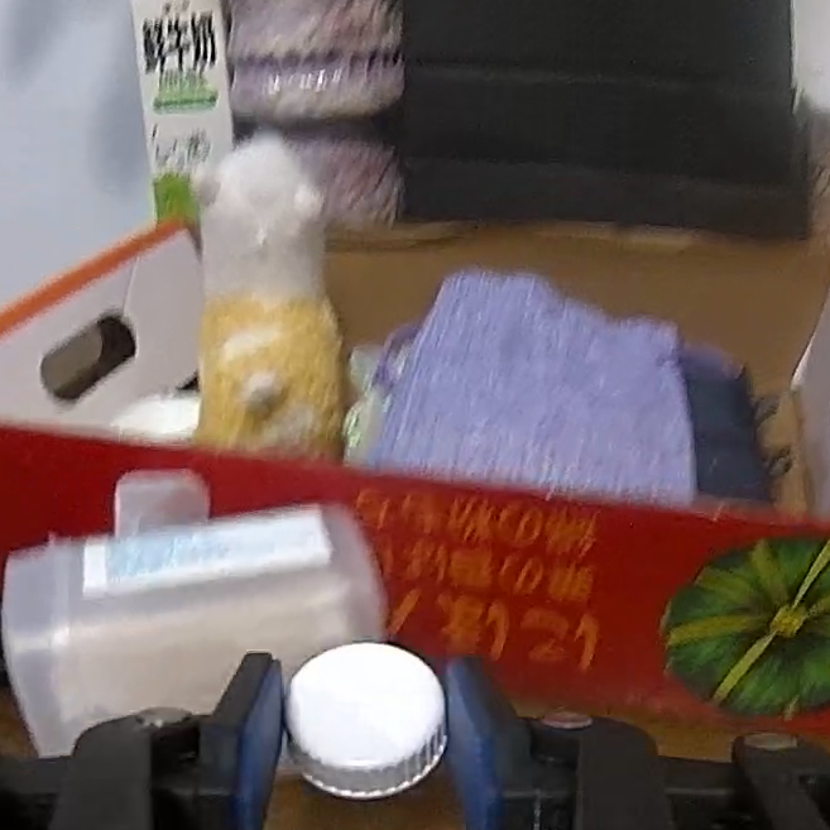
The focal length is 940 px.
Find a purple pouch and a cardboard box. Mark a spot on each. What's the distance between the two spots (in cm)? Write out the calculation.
Purple pouch: at (513, 383), depth ≈ 29.6 cm
Cardboard box: at (793, 612), depth ≈ 20.8 cm
Gap across the image ≈ 8.3 cm
Depth gap = 29.6 - 20.8 = 8.8 cm
Straight-line distance = √(gap across the image² + depth gap²) = √(8.3² + 8.8²) = 12.1 cm
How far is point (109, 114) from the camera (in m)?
0.83
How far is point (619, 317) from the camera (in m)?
0.42
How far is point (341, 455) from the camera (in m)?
0.35
